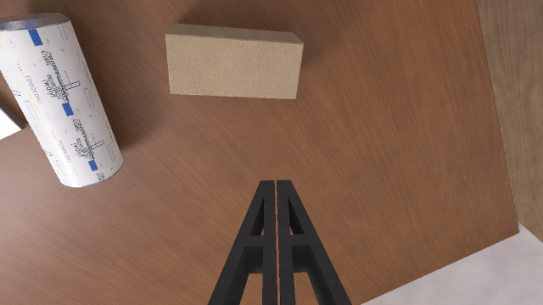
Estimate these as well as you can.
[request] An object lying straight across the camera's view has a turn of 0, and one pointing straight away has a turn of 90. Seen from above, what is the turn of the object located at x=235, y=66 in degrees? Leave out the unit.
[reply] 5
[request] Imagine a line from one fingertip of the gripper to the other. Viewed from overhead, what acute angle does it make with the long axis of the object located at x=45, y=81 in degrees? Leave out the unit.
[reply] 89
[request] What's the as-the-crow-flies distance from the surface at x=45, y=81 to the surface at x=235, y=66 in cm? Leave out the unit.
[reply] 13.3
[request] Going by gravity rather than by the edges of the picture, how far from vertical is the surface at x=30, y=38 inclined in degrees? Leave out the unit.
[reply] 63
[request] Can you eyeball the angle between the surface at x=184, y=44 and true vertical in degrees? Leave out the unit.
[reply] 90
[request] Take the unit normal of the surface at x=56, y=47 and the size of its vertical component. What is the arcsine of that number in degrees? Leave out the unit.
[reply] 37
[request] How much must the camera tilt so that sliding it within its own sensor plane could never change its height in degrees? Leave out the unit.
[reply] 33
